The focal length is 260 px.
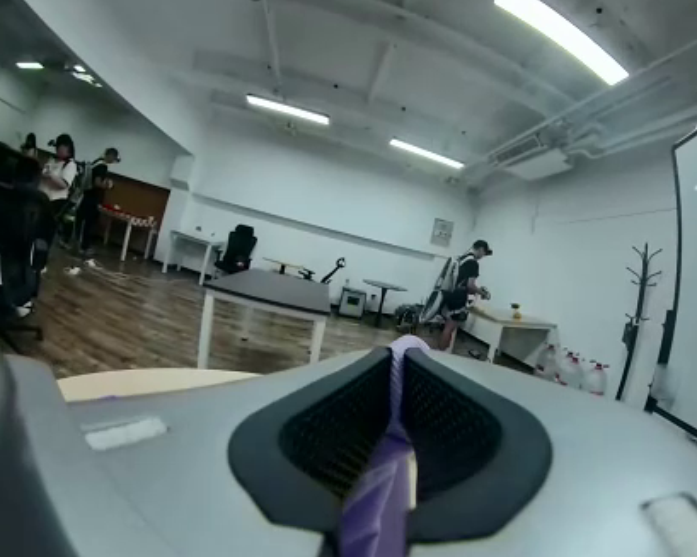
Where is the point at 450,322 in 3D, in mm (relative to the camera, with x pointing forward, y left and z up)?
(2971, -1202, -566)

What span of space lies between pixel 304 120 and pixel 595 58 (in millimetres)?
4270

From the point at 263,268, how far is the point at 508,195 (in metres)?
4.699

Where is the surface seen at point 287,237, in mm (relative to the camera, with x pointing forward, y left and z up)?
(4757, 1139, 727)

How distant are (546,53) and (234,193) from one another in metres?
5.130

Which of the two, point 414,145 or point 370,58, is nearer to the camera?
point 370,58

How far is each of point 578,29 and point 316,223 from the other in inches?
177.02

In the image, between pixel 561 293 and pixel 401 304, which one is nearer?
pixel 561 293

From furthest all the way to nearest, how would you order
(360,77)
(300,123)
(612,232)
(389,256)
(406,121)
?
(389,256)
(300,123)
(406,121)
(360,77)
(612,232)

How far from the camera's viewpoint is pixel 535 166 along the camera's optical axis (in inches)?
103.61

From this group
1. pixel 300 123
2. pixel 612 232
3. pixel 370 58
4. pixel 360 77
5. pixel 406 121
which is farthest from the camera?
pixel 300 123

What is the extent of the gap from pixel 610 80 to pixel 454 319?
2835mm

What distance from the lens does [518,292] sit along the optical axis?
3343 millimetres

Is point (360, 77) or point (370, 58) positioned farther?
point (360, 77)

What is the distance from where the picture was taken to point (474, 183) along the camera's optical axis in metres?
4.730

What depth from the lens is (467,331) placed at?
183.05 inches

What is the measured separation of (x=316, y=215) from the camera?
469.2 cm

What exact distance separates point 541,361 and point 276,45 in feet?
16.388

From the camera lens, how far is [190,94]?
325.3cm

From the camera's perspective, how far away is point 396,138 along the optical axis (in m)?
3.193

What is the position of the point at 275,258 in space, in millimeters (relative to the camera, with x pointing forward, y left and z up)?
(4783, 1348, 350)

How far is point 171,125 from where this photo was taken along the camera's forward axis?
10.517 ft

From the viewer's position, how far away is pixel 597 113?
1.568 metres
